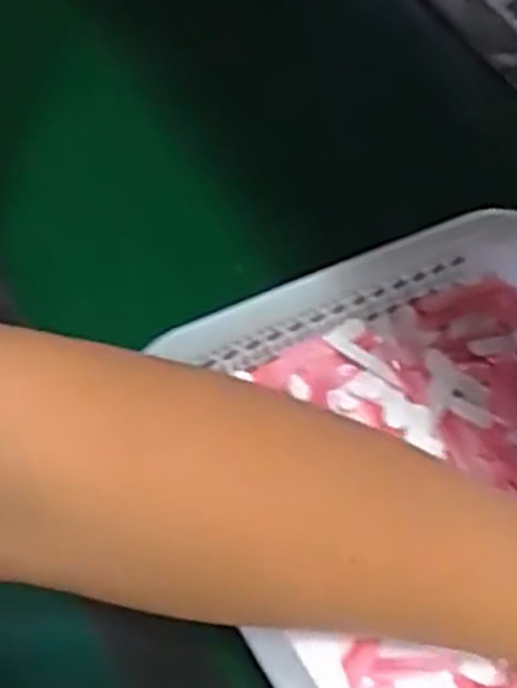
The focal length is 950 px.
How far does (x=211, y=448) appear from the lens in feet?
0.90

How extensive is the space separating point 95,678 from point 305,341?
192 mm

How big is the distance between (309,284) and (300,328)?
0.02 metres

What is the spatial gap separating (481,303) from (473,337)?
0.03 metres

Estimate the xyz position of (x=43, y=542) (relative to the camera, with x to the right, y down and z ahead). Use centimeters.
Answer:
(-6.3, 5.8, 26.8)

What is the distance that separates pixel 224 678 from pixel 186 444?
199 millimetres

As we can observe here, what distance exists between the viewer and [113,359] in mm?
276

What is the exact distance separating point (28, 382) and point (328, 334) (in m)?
0.24

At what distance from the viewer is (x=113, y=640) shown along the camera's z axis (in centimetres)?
42.9

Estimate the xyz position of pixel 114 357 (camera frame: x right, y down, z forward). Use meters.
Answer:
(-0.043, 0.004, 0.277)

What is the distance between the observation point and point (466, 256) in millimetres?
513

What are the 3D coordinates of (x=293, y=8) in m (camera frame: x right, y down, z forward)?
(0.026, -0.269, 0.794)

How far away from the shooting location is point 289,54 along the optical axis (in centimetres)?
81.7

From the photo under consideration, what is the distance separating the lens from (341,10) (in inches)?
31.40

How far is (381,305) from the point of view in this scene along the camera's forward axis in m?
0.50

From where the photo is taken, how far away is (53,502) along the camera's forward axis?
26.3 cm

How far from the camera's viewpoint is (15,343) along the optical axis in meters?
0.26

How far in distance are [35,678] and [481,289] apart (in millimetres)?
303
